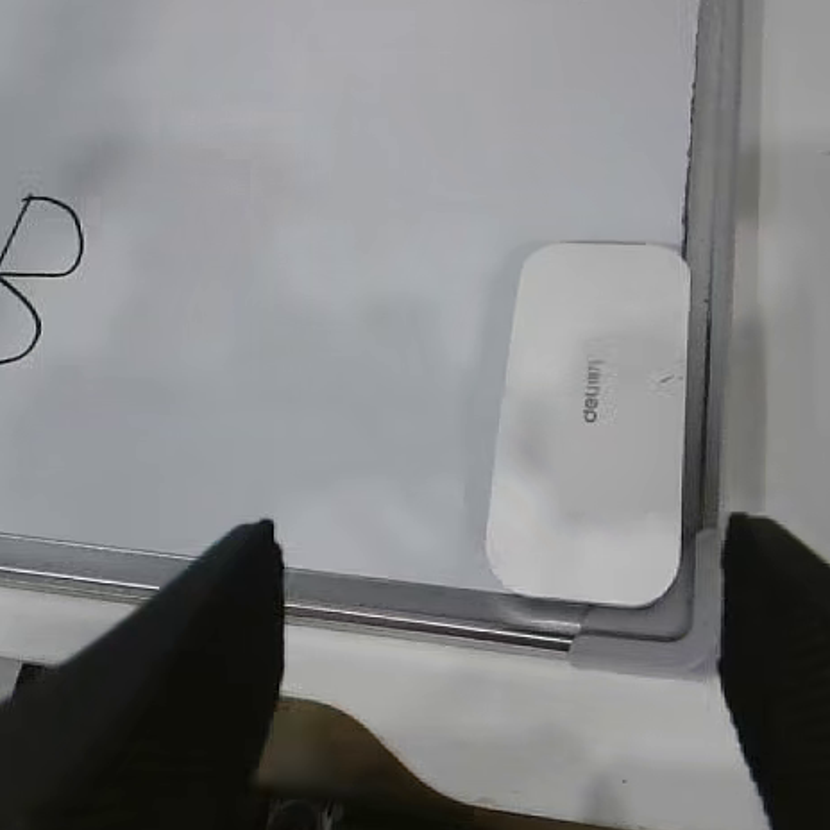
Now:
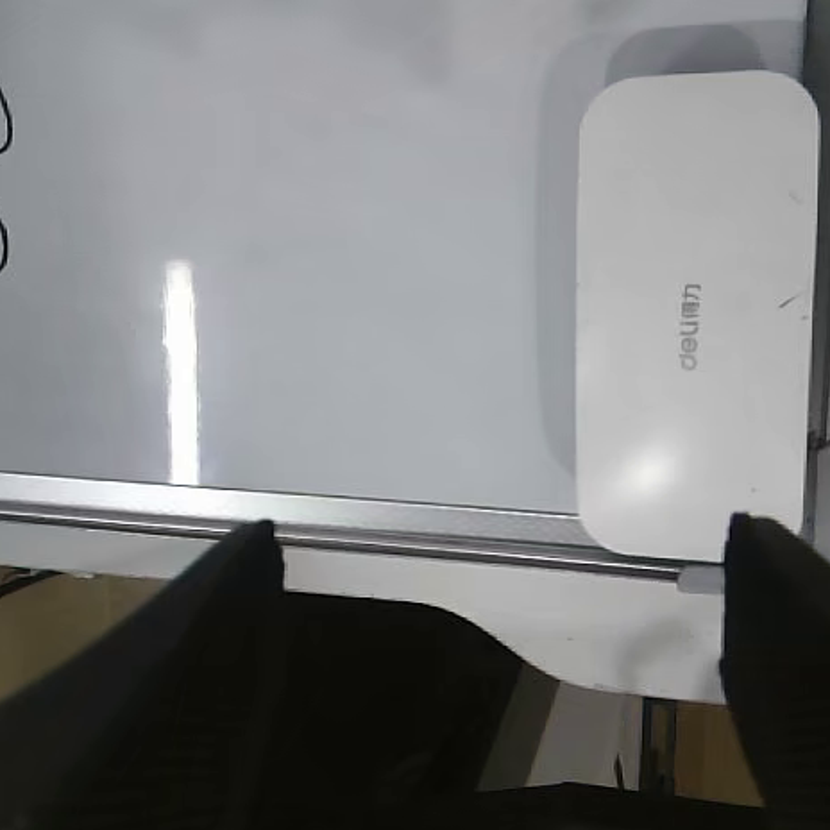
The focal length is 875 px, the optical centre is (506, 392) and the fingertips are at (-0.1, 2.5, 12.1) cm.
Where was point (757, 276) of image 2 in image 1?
[643, 360]
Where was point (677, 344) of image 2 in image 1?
[582, 402]
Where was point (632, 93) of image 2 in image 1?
[558, 252]
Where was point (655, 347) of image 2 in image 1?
[565, 405]
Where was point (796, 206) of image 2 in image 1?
[672, 320]
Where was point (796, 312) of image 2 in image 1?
[674, 388]
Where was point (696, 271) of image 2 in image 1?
[598, 349]
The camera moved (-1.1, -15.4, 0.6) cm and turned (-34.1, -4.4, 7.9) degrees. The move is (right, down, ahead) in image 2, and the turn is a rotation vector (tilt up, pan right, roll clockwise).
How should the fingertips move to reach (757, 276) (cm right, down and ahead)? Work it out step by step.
Same point in image 1: (643, 360)
Lens distortion: small
Corrected for the turn = (643, 360) rotated by (34.1, 4.4, -7.9) degrees = (707, -286)
Disparity in y = -286 − 276 = -562 px
Pixels from centre = -286 − 392 = -678 px
Depth = (focal length × move down − pixels from centre × move ahead) / disparity = (875 × (-15.4) − (-678) × 0.6) / (-562) = (-13475 − (-406.8)) / (-562) = -13068.2 / (-562) = 23.3 cm
Right of the camera = (x − centre x) × depth / focal length = (757 − 506) × 23.3 / 875 = 6.7 cm
Down from the camera = (y − centre y) × depth / focal length = (276 − 392) × 23.3 / 875 = -3.1 cm
From the fingertips = (right, down, depth) − fingertips = (6.7, -3.1, 23.3) − (-0.1, 2.5, 12.1) = (6.8, -5.6, 11.2) cm
Is that point where the fingertips would close? no
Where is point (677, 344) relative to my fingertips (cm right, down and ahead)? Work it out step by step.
Same point in image 1: (582, 402)
Lens distortion: small
Corrected for the turn = (582, 402) rotated by (34.1, 4.4, -7.9) degrees = (634, -208)
Disparity in y = -208 − 344 = -552 px
Pixels from centre = -208 − 392 = -600 px
Depth = (focal length × move down − pixels from centre × move ahead) / disparity = (875 × (-15.4) − (-600) × 0.6) / (-552) = (-13475 − (-360)) / (-552) = -13115 / (-552) = 23.8 cm
Right of the camera = (x − centre x) × depth / focal length = (677 − 506) × 23.8 / 875 = 4.7 cm
Down from the camera = (y − centre y) × depth / focal length = (344 − 392) × 23.8 / 875 = -1.3 cm
From the fingertips = (right, down, depth) − fingertips = (4.7, -1.3, 23.8) − (-0.1, 2.5, 12.1) = (4.8, -3.8, 11.7) cm
Is that point where the fingertips would close? no
